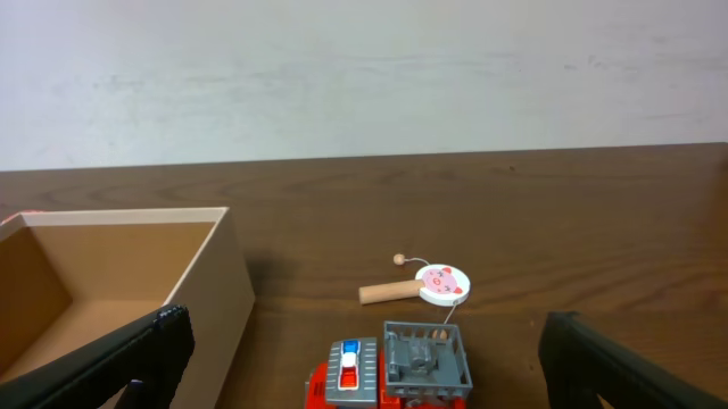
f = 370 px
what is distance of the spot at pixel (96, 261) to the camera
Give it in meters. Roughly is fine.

0.32

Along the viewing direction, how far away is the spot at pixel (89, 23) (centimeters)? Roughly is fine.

52

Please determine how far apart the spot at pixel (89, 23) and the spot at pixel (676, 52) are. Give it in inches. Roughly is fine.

33

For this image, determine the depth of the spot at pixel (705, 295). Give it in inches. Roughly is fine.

12

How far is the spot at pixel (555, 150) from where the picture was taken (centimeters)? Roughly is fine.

60

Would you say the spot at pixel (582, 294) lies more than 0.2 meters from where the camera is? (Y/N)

Y

